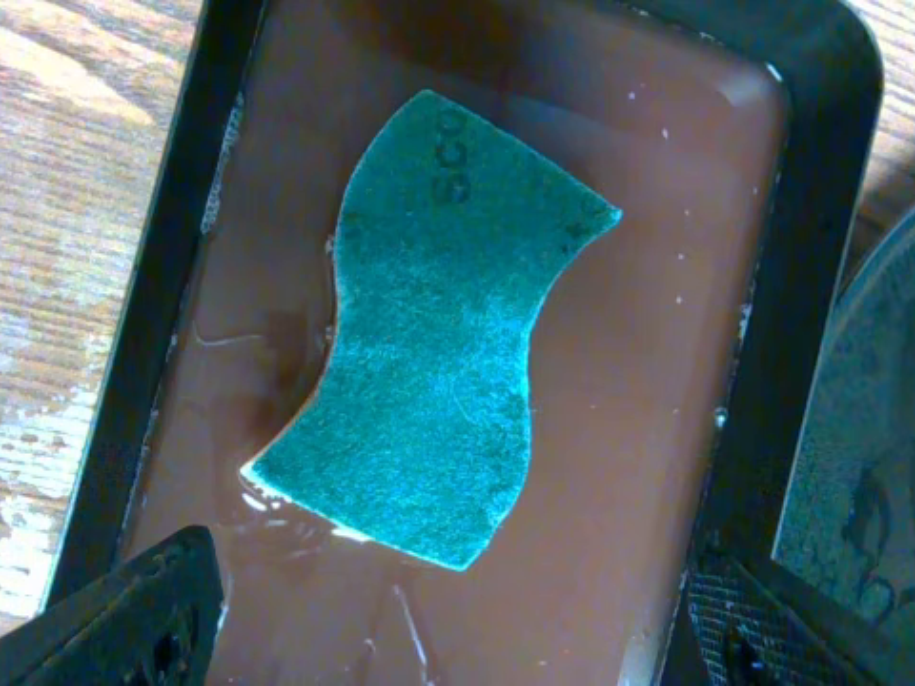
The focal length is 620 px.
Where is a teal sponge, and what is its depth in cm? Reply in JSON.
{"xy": [443, 343], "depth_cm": 16.9}
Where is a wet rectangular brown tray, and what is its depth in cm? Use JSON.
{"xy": [816, 229], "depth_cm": 19.1}
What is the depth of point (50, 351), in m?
0.174
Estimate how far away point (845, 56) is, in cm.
18.7
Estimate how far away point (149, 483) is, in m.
0.172
